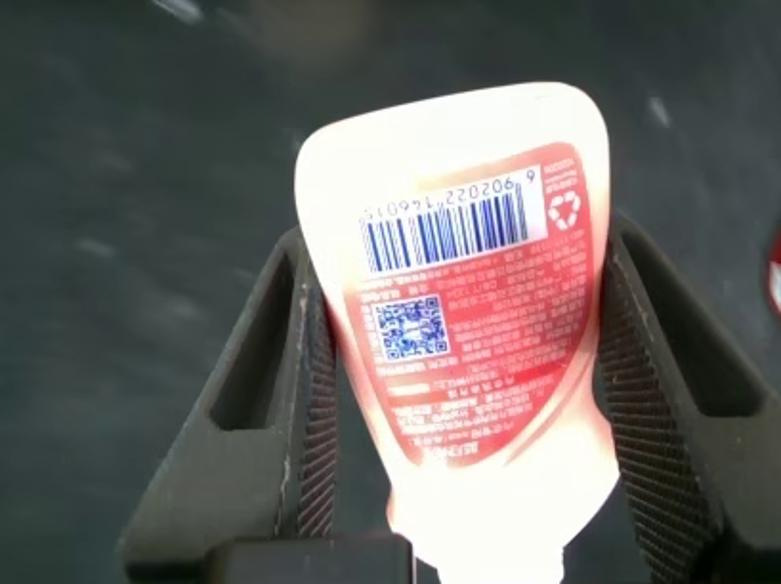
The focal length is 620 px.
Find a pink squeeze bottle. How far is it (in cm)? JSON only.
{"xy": [453, 184], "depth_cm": 9.4}
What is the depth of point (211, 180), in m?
0.198
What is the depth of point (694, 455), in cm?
7.4
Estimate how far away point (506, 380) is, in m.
0.107
